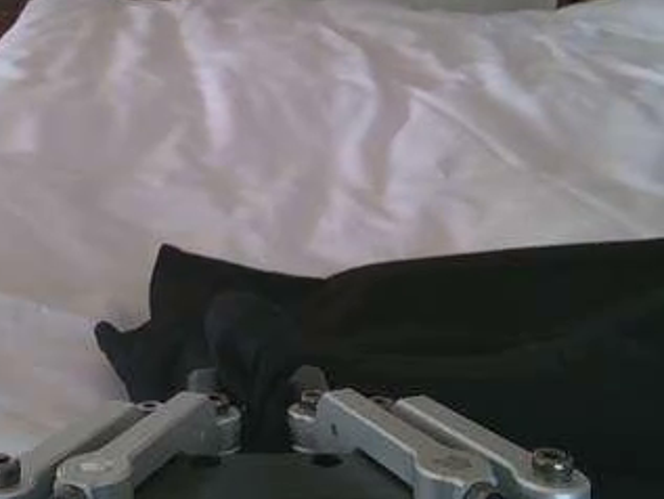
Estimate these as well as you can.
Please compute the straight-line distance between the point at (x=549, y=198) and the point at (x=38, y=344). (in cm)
35.7 cm

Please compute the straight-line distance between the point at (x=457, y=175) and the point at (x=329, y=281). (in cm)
24.4 cm

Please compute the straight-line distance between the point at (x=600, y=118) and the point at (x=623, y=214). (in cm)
30.1 cm

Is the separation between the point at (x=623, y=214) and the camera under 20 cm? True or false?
false

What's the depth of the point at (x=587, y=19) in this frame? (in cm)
169.3 cm

